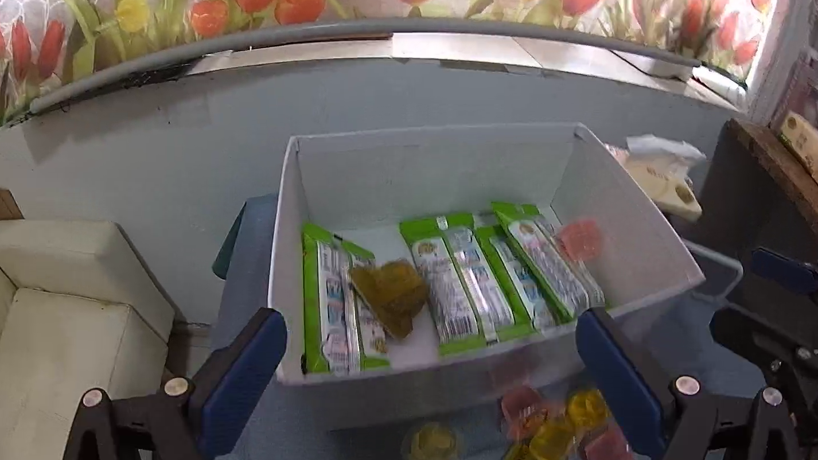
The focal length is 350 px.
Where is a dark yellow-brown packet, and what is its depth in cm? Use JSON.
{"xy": [392, 290], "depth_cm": 27.2}
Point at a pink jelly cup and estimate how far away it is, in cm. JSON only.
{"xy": [581, 239], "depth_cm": 31.9}
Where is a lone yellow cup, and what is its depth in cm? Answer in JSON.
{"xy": [432, 445], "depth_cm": 21.5}
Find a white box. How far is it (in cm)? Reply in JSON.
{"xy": [635, 225], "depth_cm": 27.6}
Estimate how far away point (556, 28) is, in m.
0.40
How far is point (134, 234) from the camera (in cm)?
51.2
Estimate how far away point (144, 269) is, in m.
0.58
